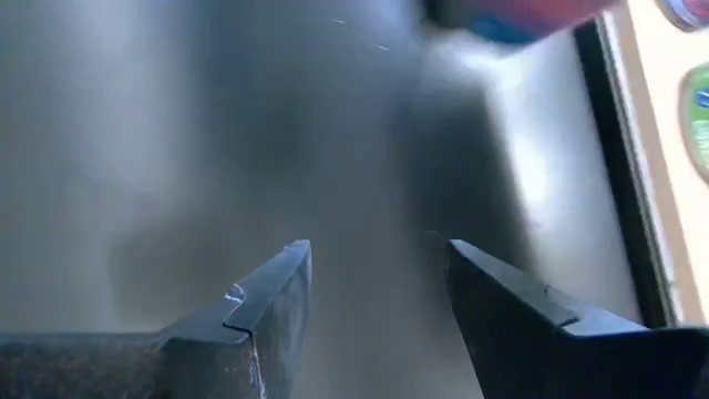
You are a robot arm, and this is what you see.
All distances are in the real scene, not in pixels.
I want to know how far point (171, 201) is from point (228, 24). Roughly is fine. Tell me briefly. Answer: About 135 millimetres.
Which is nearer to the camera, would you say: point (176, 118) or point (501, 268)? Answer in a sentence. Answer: That would be point (501, 268).
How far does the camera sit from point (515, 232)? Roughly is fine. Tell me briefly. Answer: Estimated at 352 millimetres.
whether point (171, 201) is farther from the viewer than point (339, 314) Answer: No
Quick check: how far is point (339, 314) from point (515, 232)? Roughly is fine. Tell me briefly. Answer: Estimated: 196 millimetres.
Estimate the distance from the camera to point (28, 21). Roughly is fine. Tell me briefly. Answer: Roughly 214 millimetres from the viewpoint.
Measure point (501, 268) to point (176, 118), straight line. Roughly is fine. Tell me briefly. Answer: 230 millimetres or so.
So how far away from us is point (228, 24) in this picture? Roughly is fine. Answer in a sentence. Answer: It's about 262 millimetres away.
